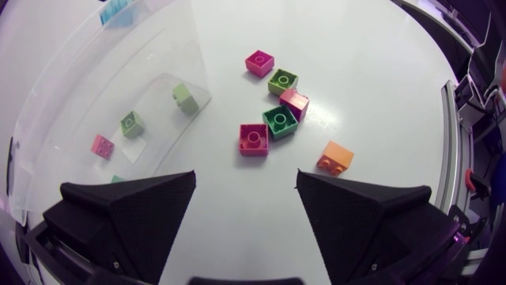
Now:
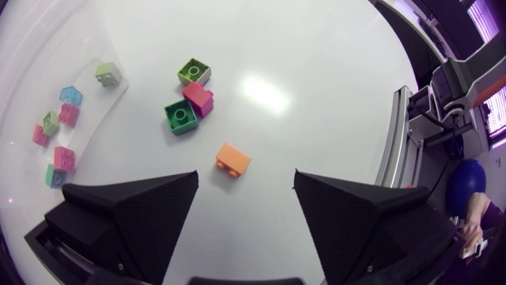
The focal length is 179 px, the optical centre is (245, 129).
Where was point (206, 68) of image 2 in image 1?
[295, 77]
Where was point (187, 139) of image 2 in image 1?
[286, 144]
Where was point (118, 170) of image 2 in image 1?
[208, 180]
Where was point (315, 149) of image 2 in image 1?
[394, 144]
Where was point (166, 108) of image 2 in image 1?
[265, 114]
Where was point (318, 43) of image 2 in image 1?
[375, 52]
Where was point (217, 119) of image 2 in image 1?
[311, 124]
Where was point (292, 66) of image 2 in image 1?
[361, 74]
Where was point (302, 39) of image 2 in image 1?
[361, 49]
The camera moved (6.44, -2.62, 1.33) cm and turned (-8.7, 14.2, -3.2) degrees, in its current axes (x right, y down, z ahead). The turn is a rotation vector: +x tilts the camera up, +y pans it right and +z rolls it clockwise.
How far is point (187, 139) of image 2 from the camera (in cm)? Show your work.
In image 1: (286, 144)
Lens distortion: small
Without the rotation = (286, 144) rotated by (8.7, -14.2, 3.2) degrees = (241, 118)
Disparity in x = 241 - 187 = 54 px
Pixels from centre = 241 - 245 = -4 px
Depth = (focal length * move right - pixels from centre * move ahead) / disparity = (179 * 6.44 - (-4) * 1.33) / 54 = (1152.76 - (-5.32)) / 54 = 1158.08 / 54 = 21.4 cm
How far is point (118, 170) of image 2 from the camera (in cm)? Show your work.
In image 1: (208, 180)
Lens distortion: too large to triangulate
Estimated depth ~ 18.2 cm
